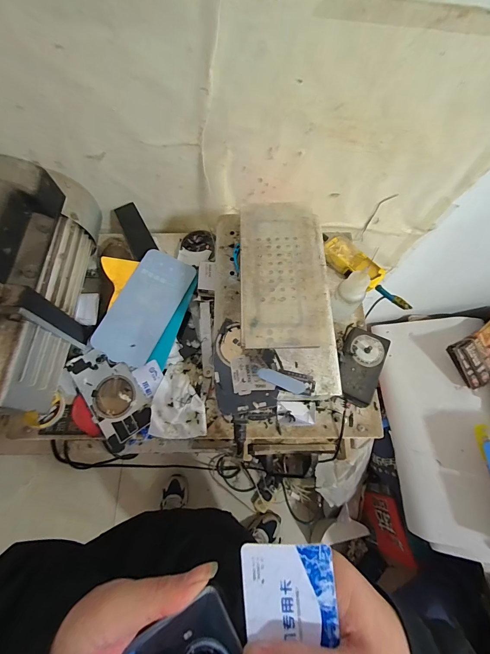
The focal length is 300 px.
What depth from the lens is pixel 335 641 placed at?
173 mm

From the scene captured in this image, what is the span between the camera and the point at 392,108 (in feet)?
1.221

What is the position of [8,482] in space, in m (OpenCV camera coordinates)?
(-1.004, 0.659, 1.282)

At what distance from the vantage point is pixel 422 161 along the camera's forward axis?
433 mm

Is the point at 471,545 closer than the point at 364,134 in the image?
No

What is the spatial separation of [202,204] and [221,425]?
1.170 ft

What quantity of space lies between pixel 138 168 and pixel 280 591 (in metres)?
0.514

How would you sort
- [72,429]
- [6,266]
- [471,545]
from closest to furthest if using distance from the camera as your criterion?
[6,266]
[72,429]
[471,545]

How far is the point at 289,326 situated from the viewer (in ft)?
0.937

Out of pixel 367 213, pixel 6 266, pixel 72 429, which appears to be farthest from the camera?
pixel 367 213

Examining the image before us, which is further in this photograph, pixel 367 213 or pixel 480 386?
pixel 480 386

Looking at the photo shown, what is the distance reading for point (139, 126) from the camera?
0.394 meters

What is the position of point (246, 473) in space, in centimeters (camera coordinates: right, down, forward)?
(0.7, 63.6, 131.0)

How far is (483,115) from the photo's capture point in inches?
14.72

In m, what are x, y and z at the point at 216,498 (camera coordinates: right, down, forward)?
(-0.121, 0.735, 1.293)

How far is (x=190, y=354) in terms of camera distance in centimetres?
41.0

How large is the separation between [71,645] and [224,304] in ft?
0.953

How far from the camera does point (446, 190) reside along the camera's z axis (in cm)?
48.3

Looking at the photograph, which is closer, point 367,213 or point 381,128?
point 381,128

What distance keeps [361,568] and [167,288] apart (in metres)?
1.336

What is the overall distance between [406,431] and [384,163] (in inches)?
27.39

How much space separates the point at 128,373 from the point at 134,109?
333mm

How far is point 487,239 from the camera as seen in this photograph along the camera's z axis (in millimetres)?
686
